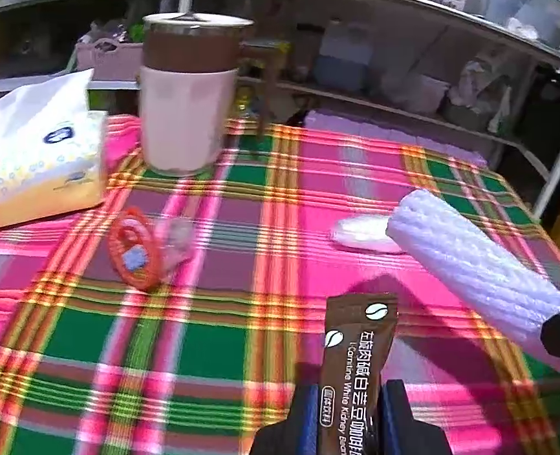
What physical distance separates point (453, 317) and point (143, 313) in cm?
19.3

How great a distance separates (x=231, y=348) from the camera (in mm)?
200

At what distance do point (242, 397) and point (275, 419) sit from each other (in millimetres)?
19

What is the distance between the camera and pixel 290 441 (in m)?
0.086

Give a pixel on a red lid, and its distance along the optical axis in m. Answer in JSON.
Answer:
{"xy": [140, 253], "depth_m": 0.219}

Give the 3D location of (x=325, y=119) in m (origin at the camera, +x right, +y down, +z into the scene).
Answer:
(0.122, -0.314, 1.114)

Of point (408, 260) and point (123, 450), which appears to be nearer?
point (123, 450)

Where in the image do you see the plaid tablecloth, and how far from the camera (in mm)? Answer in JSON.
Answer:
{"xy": [33, 353], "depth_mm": 178}

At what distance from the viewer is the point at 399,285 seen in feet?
0.847

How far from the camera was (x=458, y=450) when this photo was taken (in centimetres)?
15.7

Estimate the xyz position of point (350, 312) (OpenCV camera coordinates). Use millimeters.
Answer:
(25, 30, 137)

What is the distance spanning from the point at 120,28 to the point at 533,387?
1074 millimetres

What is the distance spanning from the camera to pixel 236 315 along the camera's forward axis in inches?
8.69

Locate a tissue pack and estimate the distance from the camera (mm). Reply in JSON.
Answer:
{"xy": [26, 159], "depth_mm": 245}

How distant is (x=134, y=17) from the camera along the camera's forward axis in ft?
2.856

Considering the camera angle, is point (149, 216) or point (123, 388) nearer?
point (123, 388)

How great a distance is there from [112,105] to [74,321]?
0.950 m

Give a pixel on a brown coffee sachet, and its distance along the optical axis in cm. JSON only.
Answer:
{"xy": [353, 385], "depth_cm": 11.0}

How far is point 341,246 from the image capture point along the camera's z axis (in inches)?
11.29

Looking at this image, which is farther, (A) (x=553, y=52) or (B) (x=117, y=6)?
(B) (x=117, y=6)

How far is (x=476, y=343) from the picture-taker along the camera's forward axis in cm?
22.0
